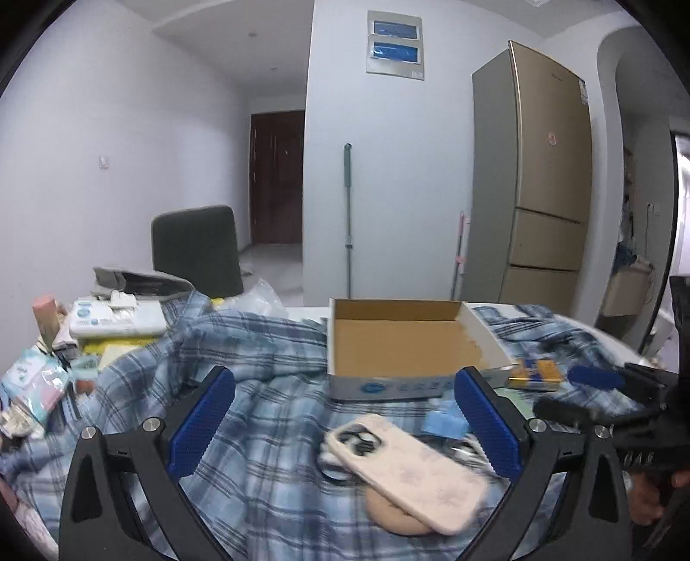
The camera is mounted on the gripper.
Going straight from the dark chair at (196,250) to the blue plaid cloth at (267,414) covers 85.1 cm.
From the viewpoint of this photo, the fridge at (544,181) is 82.4 cm away.
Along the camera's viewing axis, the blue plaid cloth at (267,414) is 26.0 cm out.
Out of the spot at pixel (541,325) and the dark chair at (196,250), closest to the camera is the spot at pixel (541,325).
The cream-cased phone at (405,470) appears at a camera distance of 17.9 cm.
